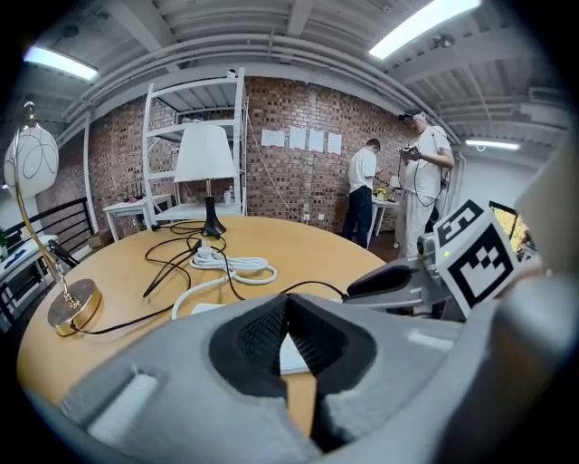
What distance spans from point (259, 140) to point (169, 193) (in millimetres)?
1442

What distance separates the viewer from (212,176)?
35.0cm

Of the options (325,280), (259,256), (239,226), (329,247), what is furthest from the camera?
(239,226)

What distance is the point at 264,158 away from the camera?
1.66 m

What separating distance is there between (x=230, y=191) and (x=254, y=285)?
1.42 meters

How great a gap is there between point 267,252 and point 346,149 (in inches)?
83.93

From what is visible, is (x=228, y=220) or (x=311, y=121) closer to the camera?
(x=228, y=220)

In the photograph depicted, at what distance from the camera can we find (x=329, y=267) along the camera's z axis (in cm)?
32.5

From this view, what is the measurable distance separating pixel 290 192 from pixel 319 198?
1.525 feet

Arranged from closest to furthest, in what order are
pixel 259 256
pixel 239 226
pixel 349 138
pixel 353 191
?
1. pixel 259 256
2. pixel 239 226
3. pixel 353 191
4. pixel 349 138

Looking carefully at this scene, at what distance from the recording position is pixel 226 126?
97.2 cm

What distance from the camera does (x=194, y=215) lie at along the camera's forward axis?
1174 millimetres

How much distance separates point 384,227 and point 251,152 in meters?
2.82

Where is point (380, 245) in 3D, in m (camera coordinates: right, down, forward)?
(1.549, 0.263, 2.064)

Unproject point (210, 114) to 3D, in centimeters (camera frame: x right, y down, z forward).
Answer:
(-100.1, -146.3, 128.5)

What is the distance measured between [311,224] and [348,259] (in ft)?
5.96

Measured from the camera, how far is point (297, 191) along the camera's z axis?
192.1cm

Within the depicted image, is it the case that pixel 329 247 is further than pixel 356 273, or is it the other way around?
pixel 329 247

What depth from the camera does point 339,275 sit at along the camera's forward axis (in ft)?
0.98

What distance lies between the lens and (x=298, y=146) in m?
1.68

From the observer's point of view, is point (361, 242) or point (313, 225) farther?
point (313, 225)

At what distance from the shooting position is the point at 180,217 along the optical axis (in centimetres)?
112.7

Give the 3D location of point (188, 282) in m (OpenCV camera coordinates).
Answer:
(-0.212, 0.111, 0.241)
